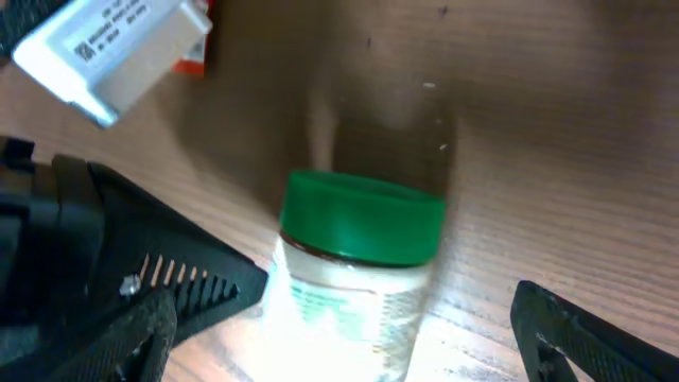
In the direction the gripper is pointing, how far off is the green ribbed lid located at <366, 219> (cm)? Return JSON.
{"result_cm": 3}
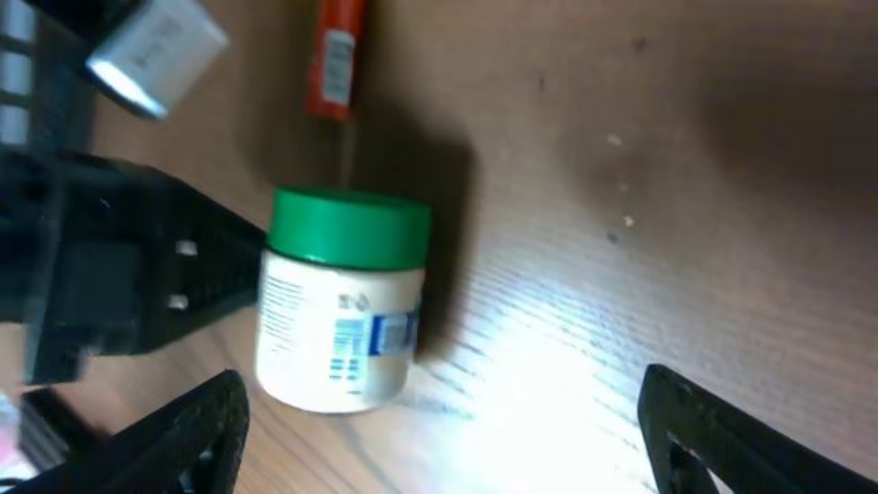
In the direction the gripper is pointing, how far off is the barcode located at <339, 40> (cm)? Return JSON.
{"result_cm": 17}
